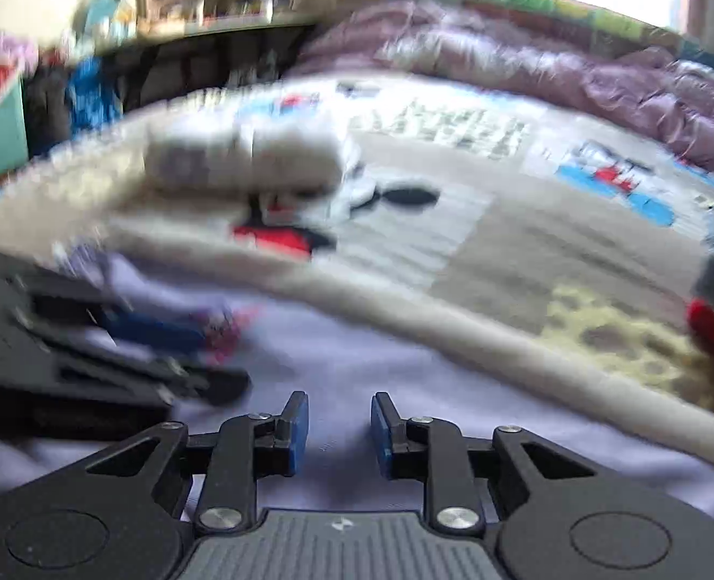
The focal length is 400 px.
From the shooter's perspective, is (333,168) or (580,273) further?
(333,168)

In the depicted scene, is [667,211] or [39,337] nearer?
[39,337]

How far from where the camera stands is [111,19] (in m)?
1.10

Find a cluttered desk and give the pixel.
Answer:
(182, 27)

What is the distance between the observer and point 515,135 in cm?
64.1

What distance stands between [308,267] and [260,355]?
0.253 feet

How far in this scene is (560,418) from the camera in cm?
18.7

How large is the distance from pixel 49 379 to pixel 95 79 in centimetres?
133.1

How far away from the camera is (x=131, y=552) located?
0.136 feet

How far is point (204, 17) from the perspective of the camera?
142.8cm

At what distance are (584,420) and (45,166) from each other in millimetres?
784

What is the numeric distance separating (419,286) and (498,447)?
19.3 centimetres

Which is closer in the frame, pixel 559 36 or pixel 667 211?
pixel 667 211

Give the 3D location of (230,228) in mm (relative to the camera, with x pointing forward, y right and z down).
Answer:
(324, -105, -52)

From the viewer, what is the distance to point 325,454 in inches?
5.81

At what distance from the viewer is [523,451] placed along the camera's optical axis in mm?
75

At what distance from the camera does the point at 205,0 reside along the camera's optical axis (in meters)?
1.59

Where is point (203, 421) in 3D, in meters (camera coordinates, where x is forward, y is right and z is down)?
(0.168, -0.070, 0.060)
